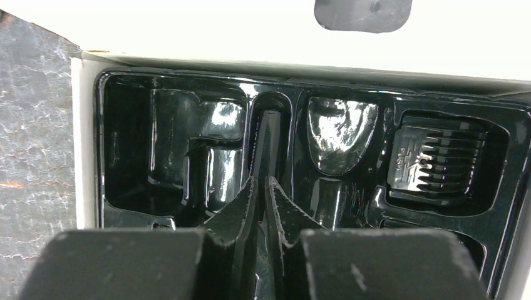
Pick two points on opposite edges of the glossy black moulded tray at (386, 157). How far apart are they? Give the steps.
Real span ≈ 24.8 cm
Opposite edges: (98, 152), (523, 199)
Span in the image = sqrt((523 - 98)^2 + (199 - 152)^2) = 428 px
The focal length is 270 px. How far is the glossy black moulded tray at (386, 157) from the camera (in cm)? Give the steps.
Distance = focal length * real span / span in the image = 270 * 24.8 / 428 = 15.6 cm
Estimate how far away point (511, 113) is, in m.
0.127
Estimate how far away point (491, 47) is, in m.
0.122
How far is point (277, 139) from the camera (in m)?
0.162
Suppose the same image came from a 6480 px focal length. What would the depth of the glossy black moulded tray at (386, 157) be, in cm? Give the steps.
Distance = focal length * real span / span in the image = 6480 * 24.8 / 428 = 375.5 cm
